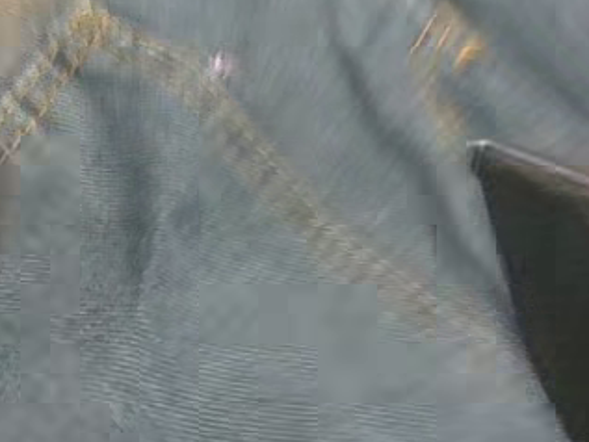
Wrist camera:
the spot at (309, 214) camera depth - 181 millimeters
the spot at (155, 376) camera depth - 152 millimeters
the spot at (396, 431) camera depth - 166 millimeters
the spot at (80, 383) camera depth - 148 millimeters
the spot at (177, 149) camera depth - 176 millimeters
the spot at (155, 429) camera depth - 149 millimeters
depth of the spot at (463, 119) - 207 millimeters
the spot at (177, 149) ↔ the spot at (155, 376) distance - 54 millimeters
